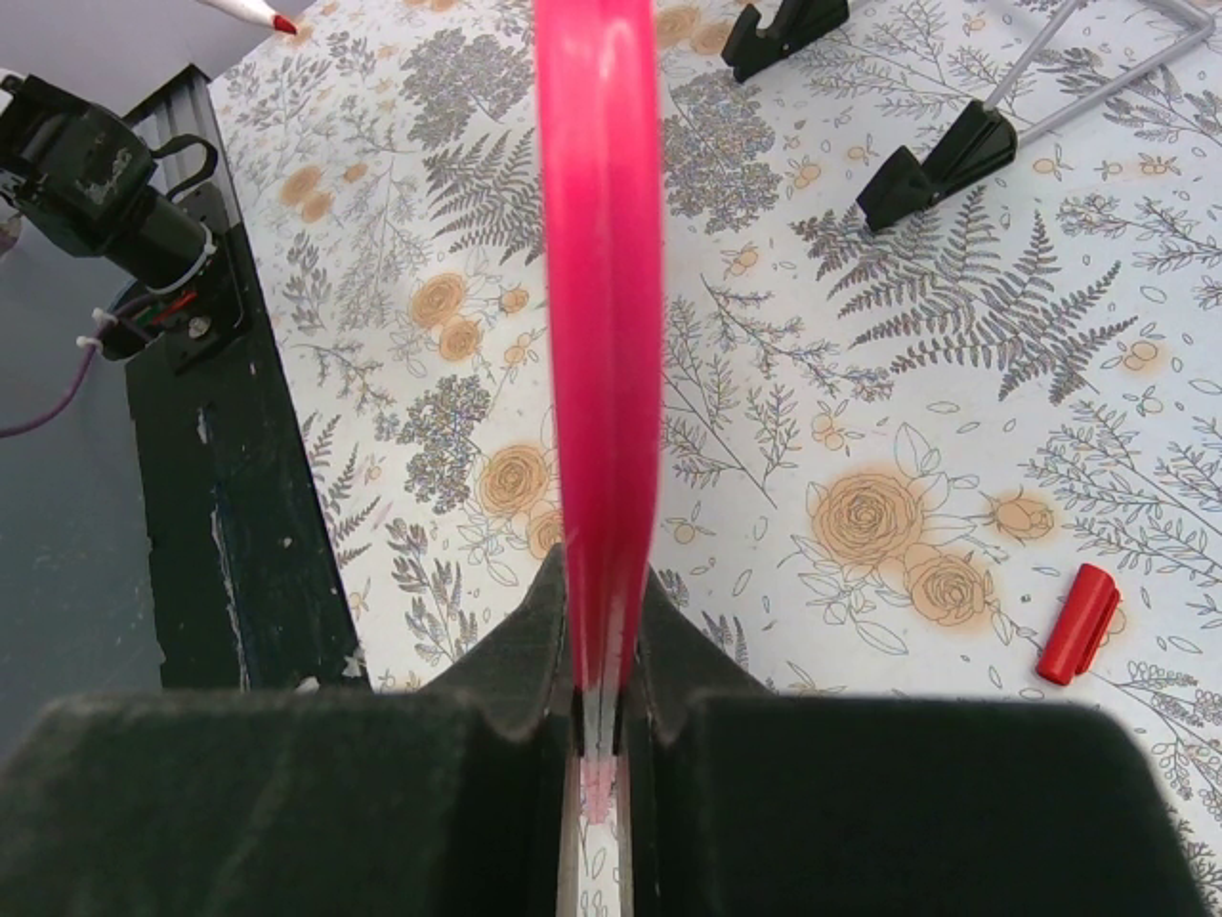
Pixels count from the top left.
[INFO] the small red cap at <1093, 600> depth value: 255 mm
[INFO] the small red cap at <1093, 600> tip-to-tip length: 42 mm
